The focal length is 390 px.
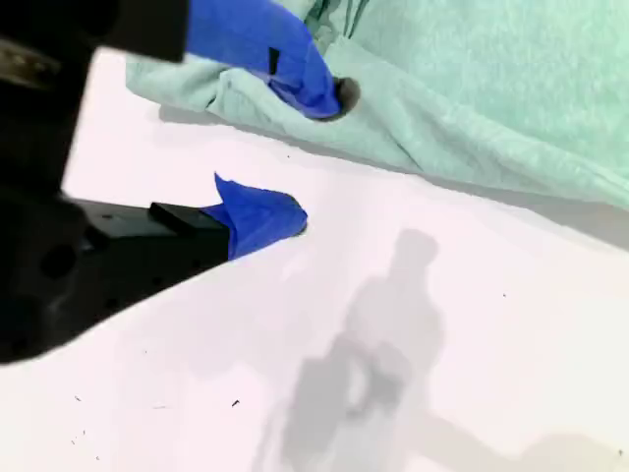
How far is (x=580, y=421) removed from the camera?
0.389 ft

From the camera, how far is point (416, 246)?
6.19 inches

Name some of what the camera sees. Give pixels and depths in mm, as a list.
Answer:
- tshirt (472, 88): 141 mm
- bare table (412, 375): 150 mm

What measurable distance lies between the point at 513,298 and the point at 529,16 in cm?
9.9

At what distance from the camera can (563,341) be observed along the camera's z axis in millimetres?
125

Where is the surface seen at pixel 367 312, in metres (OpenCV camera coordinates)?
(0.021, 0.030, 0.163)

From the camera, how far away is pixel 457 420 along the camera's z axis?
138 mm

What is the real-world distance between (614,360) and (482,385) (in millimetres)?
41

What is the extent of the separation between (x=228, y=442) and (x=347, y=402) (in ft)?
0.229

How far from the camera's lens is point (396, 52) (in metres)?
0.155

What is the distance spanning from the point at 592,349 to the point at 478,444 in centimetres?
4.9

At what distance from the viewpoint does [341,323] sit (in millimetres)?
169

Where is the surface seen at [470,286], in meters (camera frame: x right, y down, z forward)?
(0.057, 0.017, 0.145)

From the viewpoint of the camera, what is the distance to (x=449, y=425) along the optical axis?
0.457ft

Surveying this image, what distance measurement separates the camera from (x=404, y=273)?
0.158 m

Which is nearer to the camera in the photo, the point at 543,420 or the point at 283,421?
the point at 543,420
